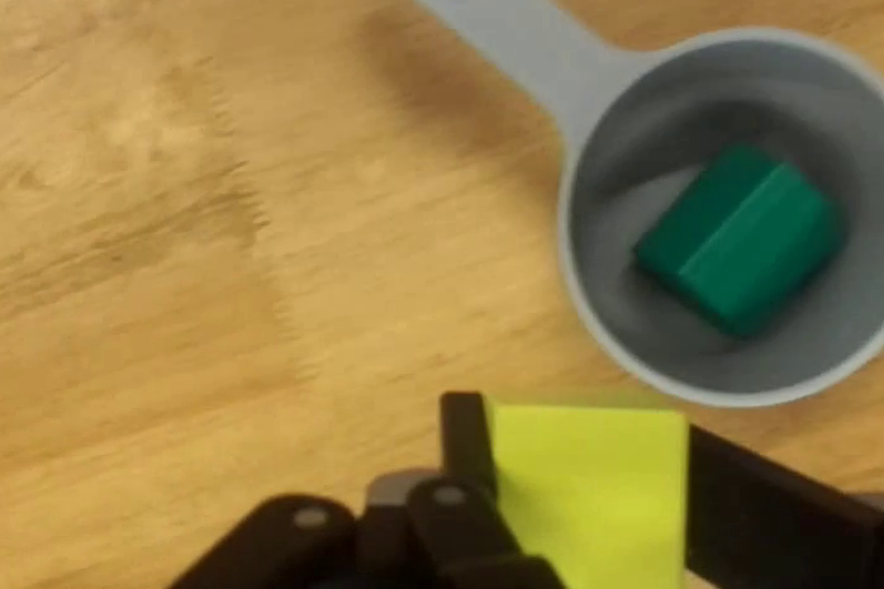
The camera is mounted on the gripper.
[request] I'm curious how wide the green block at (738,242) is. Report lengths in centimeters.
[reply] Approx. 4.3 cm
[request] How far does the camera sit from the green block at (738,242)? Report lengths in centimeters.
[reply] Approx. 23.8 cm
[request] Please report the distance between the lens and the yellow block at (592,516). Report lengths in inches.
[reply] Approx. 5.9 in
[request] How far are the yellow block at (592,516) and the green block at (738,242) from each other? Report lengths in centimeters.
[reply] Approx. 11.8 cm
